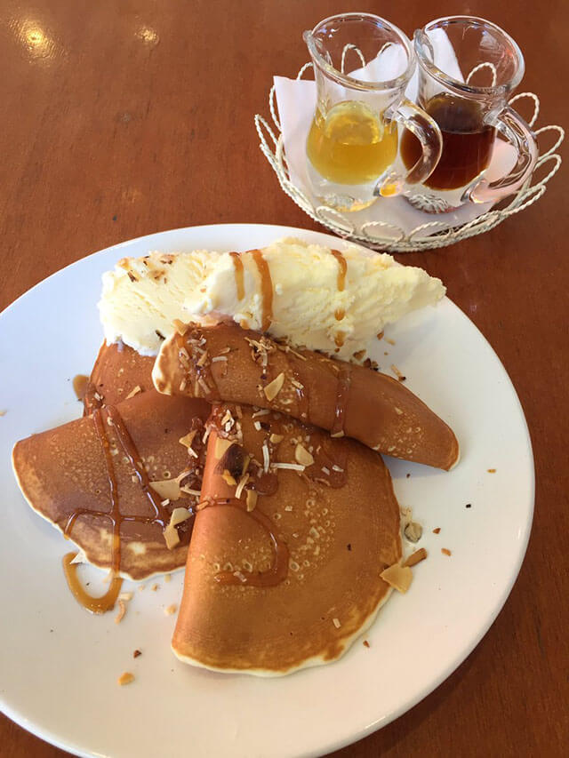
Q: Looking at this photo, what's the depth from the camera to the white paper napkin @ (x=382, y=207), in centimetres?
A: 38.4
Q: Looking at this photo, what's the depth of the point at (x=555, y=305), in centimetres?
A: 38.6
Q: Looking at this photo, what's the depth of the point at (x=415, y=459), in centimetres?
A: 32.2
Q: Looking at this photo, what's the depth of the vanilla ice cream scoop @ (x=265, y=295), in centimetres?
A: 31.8
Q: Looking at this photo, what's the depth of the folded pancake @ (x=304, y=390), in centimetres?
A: 31.8
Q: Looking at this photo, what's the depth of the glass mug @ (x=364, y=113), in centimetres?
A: 36.8
